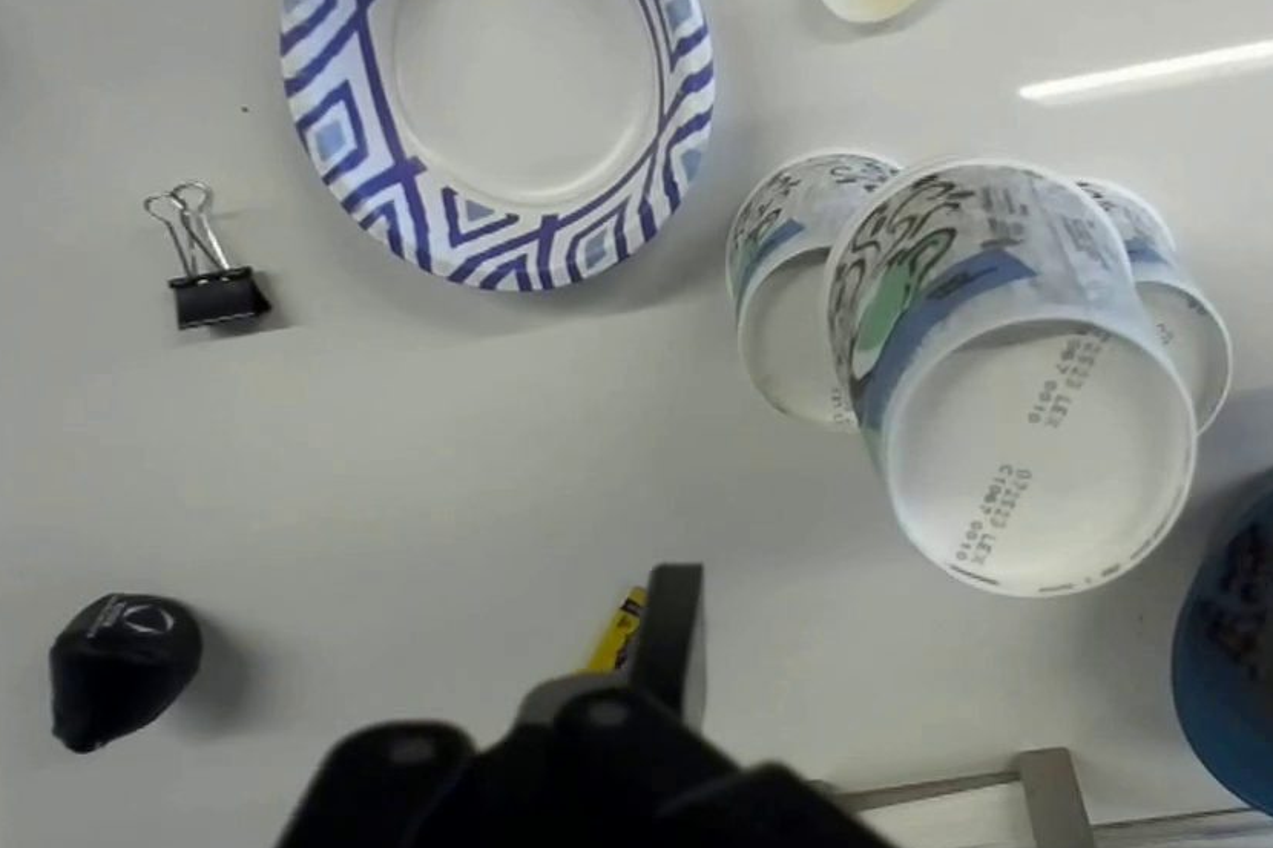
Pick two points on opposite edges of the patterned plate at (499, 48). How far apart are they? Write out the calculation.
True size ~ 15.0 cm
Edges: (287, 99), (713, 99)
Size in the image = 713 - 287 = 426 px
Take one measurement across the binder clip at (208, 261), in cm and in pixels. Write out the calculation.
True size ~ 5.7 cm
Edges: (185, 182), (226, 322)
Size in the image = sqrt((226 - 185)**2 + (322 - 182)**2) = 146 px
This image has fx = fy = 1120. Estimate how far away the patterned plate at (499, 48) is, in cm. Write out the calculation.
Depth = focal length * true size / size in the image = 1120 * 15.0 / 426 = 39.4 cm
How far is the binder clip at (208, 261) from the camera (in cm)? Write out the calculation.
Depth = focal length * true size / size in the image = 1120 * 5.7 / 146 = 43.7 cm
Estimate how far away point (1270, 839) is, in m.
0.545
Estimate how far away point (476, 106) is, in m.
0.427
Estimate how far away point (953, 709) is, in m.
0.525
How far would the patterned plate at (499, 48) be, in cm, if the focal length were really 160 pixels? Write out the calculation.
Depth = focal length * true size / size in the image = 160 * 15.0 / 426 = 5.6 cm
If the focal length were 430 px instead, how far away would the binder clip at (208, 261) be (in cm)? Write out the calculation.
Depth = focal length * true size / size in the image = 430 * 5.7 / 146 = 16.8 cm
